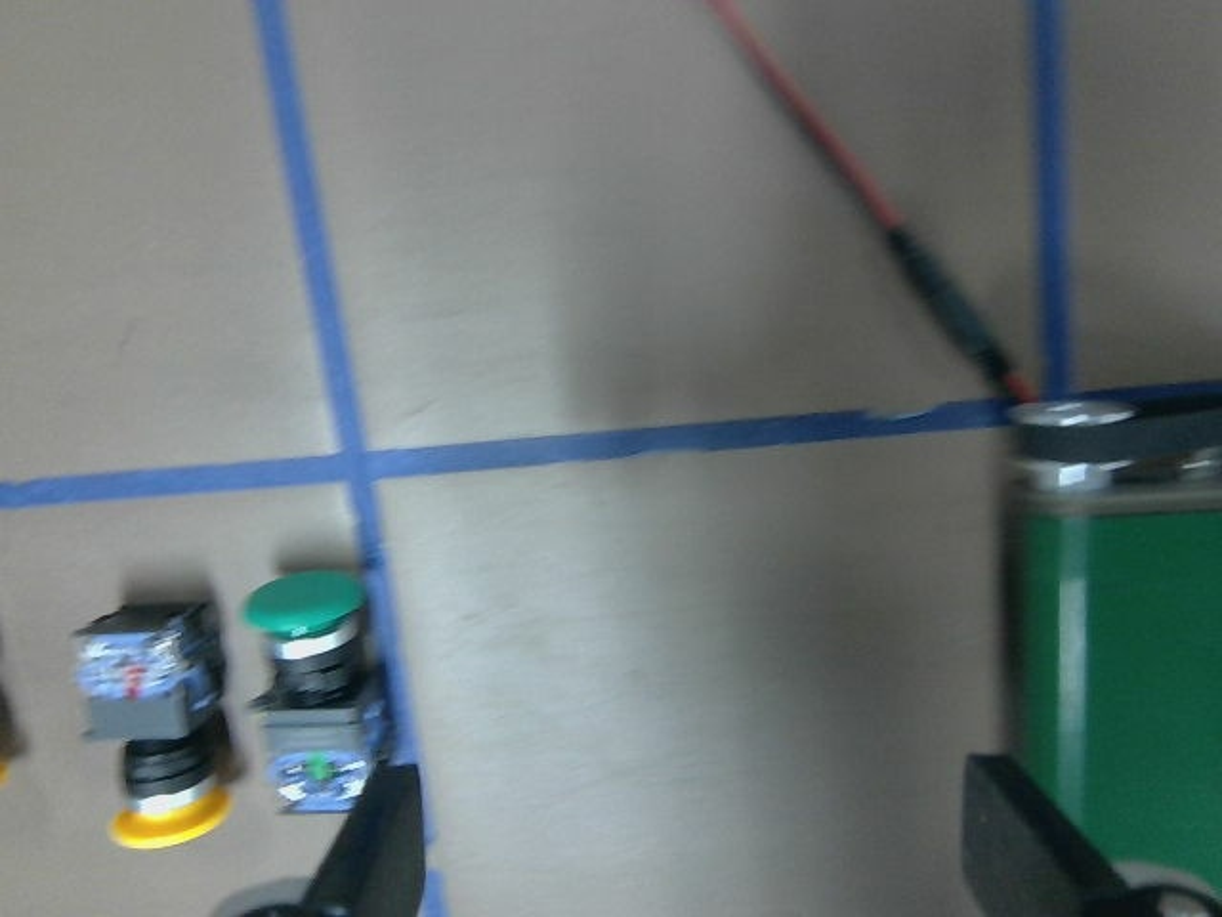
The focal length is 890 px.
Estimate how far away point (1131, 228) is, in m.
0.266
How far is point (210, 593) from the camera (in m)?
0.297
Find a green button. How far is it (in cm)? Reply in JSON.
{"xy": [298, 606], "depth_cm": 28.5}
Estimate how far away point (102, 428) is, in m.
0.286
